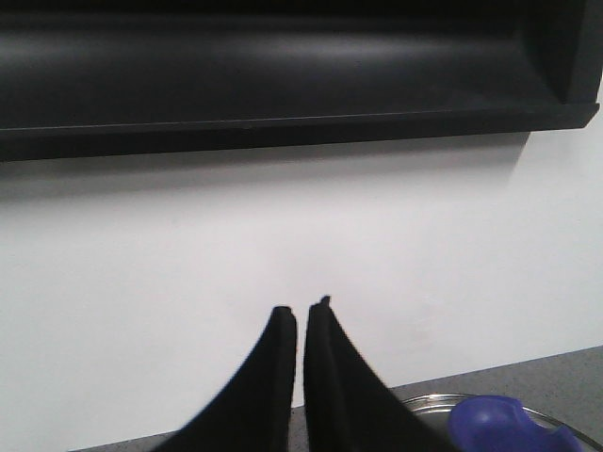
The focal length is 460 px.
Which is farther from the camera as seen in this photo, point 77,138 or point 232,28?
point 232,28

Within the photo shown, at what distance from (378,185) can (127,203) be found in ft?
0.775

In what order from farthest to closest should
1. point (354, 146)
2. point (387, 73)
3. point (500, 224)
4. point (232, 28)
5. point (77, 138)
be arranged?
point (500, 224), point (354, 146), point (387, 73), point (232, 28), point (77, 138)

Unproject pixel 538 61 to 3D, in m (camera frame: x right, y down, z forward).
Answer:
(0.213, -0.131, 0.423)

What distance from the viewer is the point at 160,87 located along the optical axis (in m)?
0.338

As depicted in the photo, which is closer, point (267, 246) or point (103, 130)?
point (103, 130)

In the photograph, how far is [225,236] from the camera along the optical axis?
43.8cm

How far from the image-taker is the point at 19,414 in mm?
437

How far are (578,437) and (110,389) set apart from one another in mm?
393

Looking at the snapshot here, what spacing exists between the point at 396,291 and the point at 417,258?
0.043m

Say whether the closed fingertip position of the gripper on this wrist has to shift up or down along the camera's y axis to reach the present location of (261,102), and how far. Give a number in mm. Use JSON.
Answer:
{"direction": "up", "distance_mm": 113}

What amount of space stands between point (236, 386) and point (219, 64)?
0.314 m

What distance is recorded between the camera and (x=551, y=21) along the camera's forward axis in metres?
0.408

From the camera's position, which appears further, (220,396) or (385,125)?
(385,125)

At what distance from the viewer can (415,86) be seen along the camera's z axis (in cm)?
39.3

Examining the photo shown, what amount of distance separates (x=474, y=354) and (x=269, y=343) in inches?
20.91

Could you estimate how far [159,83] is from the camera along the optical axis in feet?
1.109

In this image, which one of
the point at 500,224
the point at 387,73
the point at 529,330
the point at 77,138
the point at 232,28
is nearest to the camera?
the point at 77,138

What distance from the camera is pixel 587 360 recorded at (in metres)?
0.571

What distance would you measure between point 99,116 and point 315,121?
0.154 m

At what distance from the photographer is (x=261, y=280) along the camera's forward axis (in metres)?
0.461

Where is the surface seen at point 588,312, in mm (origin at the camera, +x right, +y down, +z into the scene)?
(355, 130, 582)

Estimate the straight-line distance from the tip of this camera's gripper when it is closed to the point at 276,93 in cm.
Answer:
27.2

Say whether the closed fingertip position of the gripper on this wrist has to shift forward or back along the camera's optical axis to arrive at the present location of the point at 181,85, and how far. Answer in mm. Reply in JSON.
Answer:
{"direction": "forward", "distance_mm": 226}

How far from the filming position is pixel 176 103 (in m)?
0.338

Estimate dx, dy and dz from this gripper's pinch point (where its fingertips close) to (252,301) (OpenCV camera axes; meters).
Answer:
(-0.050, 0.062, 0.349)

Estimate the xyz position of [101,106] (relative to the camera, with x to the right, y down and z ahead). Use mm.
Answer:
(-139, -70, 324)
